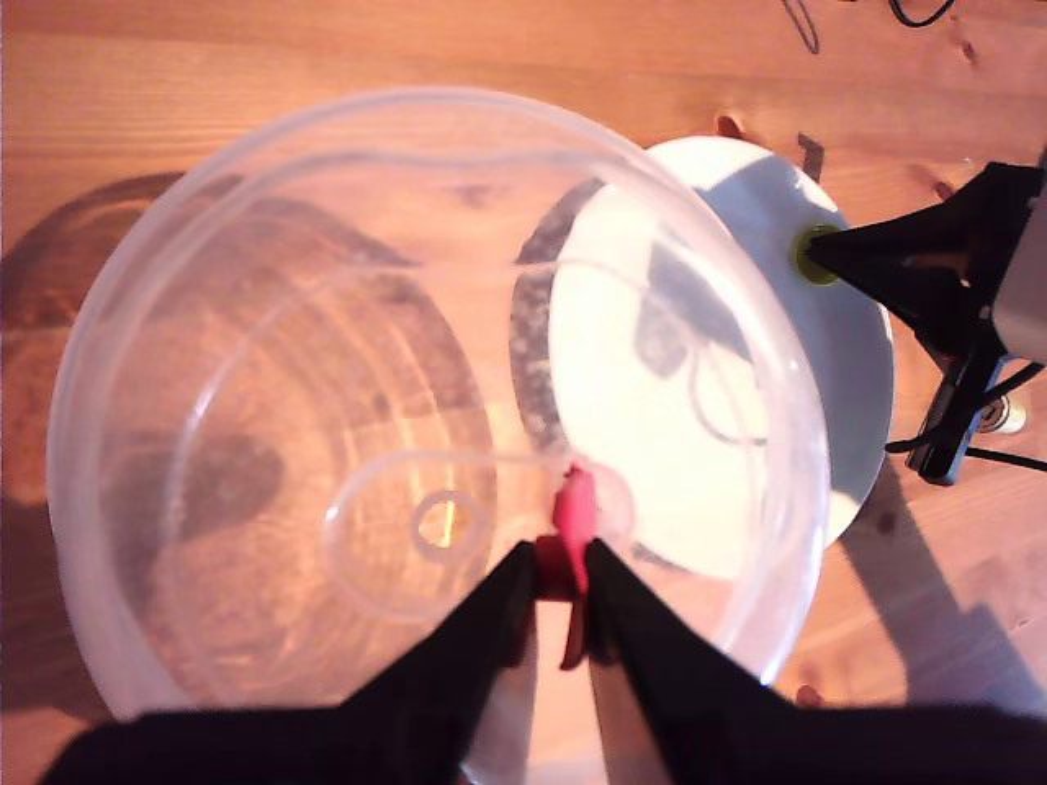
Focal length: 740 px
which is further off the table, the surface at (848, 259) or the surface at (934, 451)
the surface at (934, 451)

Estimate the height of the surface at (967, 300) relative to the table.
8.9 centimetres

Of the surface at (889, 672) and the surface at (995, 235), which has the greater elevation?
the surface at (995, 235)

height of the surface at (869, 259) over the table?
4.4 centimetres

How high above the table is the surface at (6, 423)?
0.0 centimetres

